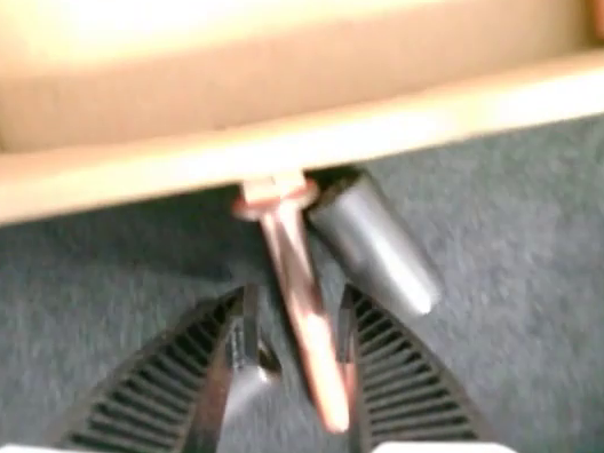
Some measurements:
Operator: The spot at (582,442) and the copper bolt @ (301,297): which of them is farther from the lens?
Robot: The spot at (582,442) is the farther one.
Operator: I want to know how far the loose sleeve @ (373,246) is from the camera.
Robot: 4.5 inches or so.
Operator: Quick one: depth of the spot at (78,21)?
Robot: 4.3 inches, roughly.
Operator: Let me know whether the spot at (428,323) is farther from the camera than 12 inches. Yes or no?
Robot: No.
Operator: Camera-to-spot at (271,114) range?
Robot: 4.6 inches.
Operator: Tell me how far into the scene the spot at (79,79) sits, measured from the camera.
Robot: Estimated at 4.5 inches.
